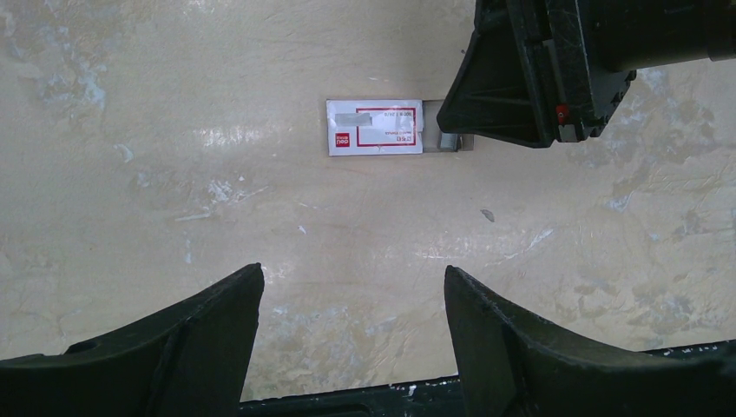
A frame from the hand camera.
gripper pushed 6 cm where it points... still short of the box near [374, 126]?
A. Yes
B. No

A

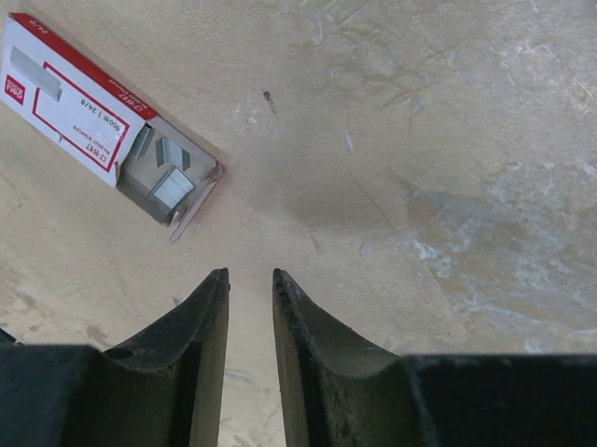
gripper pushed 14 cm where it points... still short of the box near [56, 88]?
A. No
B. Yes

A

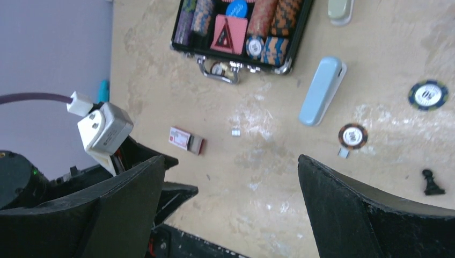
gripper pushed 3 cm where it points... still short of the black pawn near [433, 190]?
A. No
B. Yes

B

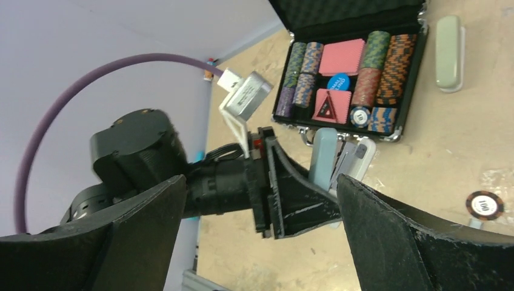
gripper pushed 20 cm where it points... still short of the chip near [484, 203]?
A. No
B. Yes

A

